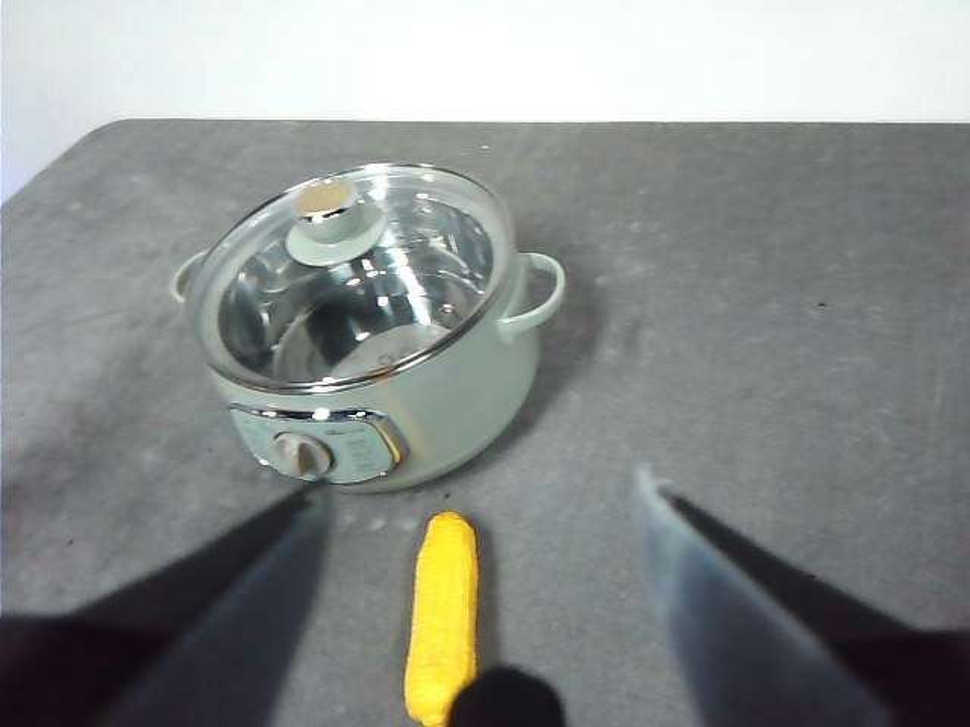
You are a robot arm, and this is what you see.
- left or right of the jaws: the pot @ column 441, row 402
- left
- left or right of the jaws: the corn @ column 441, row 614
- left
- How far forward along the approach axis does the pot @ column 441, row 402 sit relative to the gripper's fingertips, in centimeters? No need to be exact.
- 30 centimeters
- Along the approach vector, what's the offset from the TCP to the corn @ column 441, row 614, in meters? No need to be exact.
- 0.22 meters
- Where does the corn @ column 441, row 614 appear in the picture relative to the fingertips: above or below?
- below
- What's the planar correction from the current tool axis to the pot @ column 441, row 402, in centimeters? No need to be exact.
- 4 centimeters left and 11 centimeters down
